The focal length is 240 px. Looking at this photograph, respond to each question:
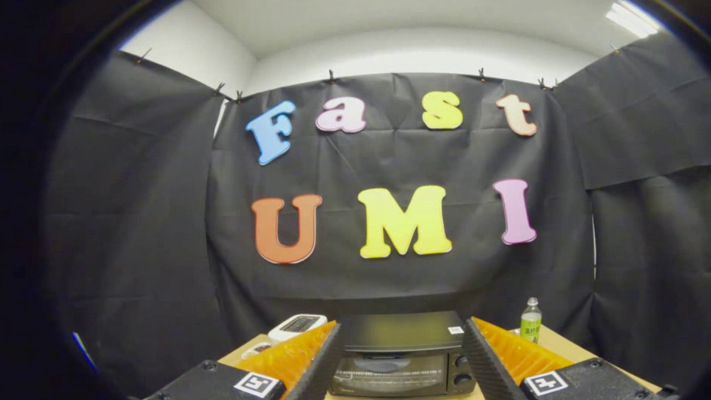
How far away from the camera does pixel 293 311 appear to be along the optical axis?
2.706 ft

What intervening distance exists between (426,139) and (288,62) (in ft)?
3.662

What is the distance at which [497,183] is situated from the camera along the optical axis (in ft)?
2.755

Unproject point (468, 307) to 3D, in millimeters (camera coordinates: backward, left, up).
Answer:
(-741, -405, -454)

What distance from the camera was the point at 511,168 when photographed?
2.780 ft

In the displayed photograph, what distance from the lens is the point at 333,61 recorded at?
3.946ft

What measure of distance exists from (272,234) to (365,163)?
1.613ft

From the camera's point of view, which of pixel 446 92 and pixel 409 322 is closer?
pixel 409 322

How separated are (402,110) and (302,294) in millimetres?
967

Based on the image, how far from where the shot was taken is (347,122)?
1021 mm

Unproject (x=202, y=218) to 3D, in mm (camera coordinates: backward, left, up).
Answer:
(-907, 686, -64)

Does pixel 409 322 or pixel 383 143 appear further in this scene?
pixel 383 143

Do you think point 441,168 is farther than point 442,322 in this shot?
Yes

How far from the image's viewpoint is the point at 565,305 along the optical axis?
0.626 metres

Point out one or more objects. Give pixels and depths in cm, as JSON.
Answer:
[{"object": "toaster oven", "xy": [399, 355], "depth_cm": 36.0}]

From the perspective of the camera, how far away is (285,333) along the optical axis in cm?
52.5

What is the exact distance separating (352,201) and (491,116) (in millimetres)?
763

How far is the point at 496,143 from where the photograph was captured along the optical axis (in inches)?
34.60
